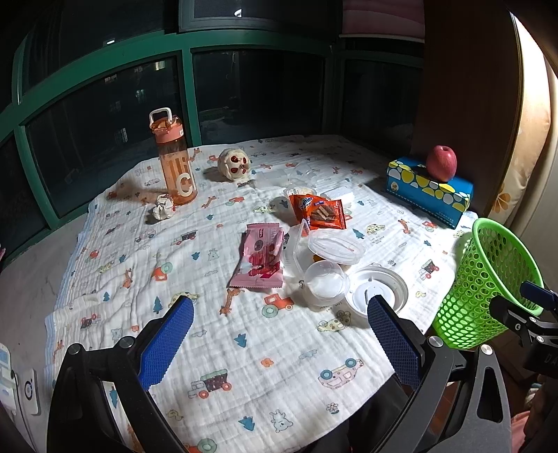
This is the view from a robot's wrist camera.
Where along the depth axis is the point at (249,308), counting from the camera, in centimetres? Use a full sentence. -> Relative to the camera, the point at (249,308) sits at a depth of 28.0 cm.
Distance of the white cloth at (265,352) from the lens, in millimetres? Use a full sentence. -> Relative to the camera, the white cloth at (265,352) sits at a depth of 231 mm.
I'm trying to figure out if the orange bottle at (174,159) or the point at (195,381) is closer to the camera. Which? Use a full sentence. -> Between the point at (195,381) and the orange bottle at (174,159), the nearer to the camera turns out to be the point at (195,381).
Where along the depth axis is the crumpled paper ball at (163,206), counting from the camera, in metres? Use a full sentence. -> The crumpled paper ball at (163,206) sits 0.411 m from the camera.
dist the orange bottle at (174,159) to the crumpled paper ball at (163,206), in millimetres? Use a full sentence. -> From the orange bottle at (174,159) to the crumpled paper ball at (163,206) it is 109 mm.
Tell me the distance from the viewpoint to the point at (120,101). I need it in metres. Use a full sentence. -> The estimated depth of the point at (120,101) from the camera is 0.420 m.
